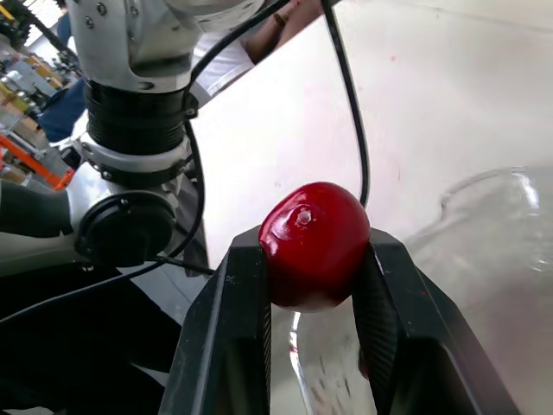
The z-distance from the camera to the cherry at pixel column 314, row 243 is 7.3 cm.
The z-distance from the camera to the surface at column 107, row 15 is 16.0 cm.
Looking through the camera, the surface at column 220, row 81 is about 86.4 cm away.
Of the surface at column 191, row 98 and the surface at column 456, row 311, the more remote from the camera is the surface at column 191, row 98.
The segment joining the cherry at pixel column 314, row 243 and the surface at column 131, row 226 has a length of 18.6 cm.
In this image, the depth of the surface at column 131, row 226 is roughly 22.7 cm.
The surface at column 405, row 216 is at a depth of 26.1 cm.
